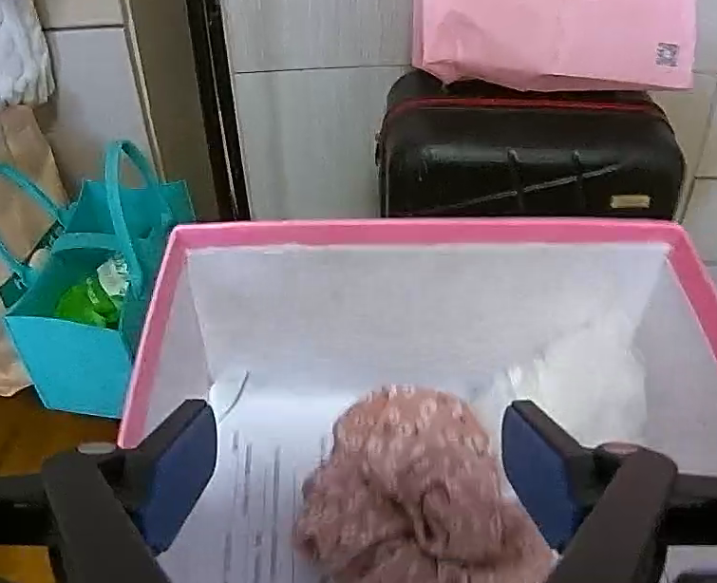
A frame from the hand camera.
the pink-rimmed white box at x=421, y=231 depth estimate (centimeters): 26.6
black suitcase (x, y): x=535, y=158
measured distance the crumpled dusty-pink patterned cloth at x=421, y=499 to the surface at x=254, y=429 (centimeters): 9.9
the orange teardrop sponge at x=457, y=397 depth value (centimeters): No orange teardrop sponge in view
